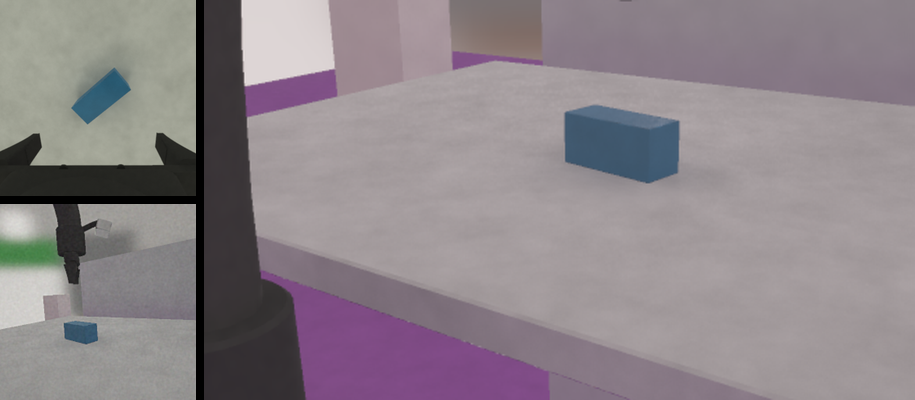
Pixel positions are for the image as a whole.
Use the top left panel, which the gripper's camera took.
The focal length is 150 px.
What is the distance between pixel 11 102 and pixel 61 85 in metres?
0.11

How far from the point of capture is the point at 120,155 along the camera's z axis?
12.49 inches

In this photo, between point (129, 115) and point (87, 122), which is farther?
point (129, 115)

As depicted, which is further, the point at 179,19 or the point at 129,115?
the point at 129,115

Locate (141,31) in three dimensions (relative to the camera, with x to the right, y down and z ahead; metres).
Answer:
(0.073, -0.111, 0.238)

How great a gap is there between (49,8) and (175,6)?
0.20 m

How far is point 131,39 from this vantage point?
0.24m

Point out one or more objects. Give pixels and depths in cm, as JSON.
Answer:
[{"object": "block", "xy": [101, 96], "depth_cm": 23.2}]

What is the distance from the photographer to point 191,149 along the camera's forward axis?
11.65 inches

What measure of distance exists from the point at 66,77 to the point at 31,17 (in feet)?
0.37

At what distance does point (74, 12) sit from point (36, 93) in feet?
0.53

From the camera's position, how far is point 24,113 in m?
0.31

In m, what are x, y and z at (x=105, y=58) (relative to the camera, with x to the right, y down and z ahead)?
(0.014, -0.069, 0.258)

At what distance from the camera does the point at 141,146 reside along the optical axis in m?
0.30

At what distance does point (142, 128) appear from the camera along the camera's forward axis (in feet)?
0.96

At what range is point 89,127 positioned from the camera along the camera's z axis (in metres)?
0.30

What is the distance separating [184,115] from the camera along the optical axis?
275mm
